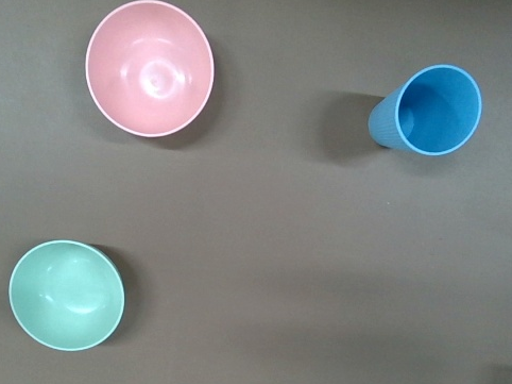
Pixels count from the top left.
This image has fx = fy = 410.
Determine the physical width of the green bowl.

Roughly 5.2 in.

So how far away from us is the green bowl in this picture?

Roughly 20.8 in.

